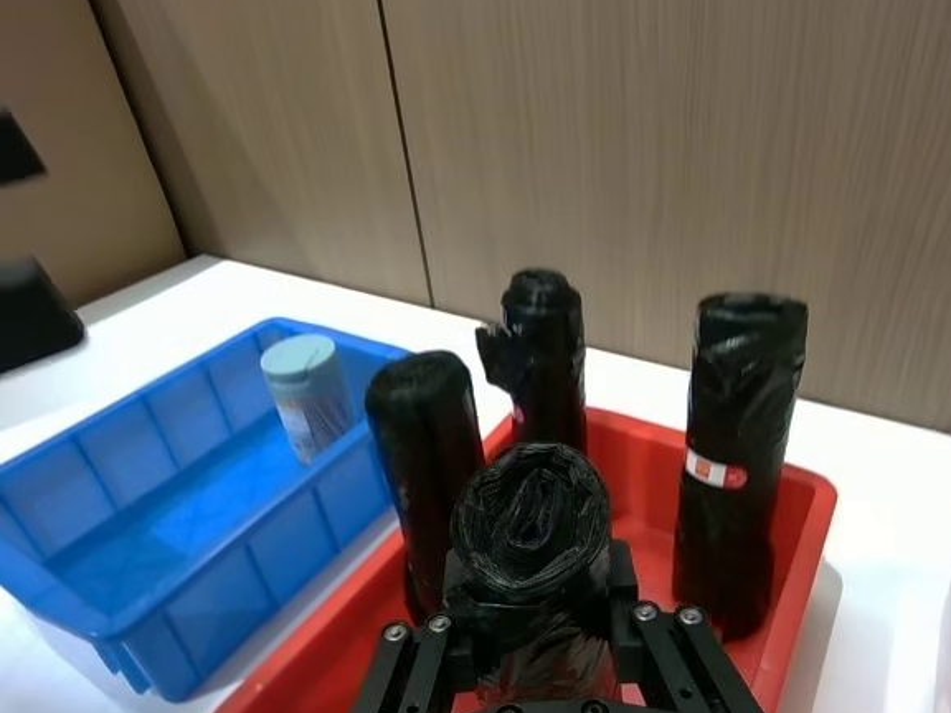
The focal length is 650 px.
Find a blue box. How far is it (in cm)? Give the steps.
Location: (160, 527)
Edge pixels: (52, 622), (356, 336)
Span in the image = sqrt((356 - 52)**2 + (622 - 336)**2) = 417 px
True span ~ 24.3 cm
Depth = focal length * true span / span in the image = 650 * 24.3 / 417 = 37.9 cm
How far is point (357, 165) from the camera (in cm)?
60.9
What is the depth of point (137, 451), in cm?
43.1
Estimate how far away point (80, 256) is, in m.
0.719
